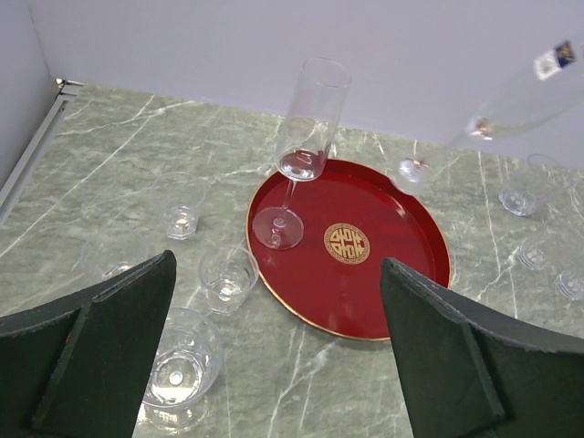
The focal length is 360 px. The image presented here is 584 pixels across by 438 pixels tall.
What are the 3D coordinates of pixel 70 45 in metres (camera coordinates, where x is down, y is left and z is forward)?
(-0.284, 0.355, 0.570)

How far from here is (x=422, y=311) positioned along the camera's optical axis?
0.100m

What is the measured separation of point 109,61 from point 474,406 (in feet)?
2.275

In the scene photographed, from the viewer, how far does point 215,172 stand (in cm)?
55.4

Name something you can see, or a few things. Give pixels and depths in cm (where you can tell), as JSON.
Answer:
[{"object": "stemmed glass", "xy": [306, 137]}, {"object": "tray", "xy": [365, 294], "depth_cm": 48.0}]

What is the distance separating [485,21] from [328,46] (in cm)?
24.8

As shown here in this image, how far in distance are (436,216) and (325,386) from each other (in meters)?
0.352

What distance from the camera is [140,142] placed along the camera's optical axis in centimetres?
55.4

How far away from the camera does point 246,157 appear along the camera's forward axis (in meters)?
0.588

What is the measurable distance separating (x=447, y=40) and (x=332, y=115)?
370 mm

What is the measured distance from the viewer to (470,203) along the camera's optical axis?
64.9 cm

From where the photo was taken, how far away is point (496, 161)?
2.457ft

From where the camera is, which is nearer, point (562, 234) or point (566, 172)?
point (562, 234)

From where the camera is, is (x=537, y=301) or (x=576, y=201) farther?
(x=576, y=201)

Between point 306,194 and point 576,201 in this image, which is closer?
point 306,194

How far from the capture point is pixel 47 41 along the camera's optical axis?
22.24 inches

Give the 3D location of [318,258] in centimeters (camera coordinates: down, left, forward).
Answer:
(5.2, -3.8, 49.6)

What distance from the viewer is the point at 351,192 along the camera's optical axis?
590 millimetres
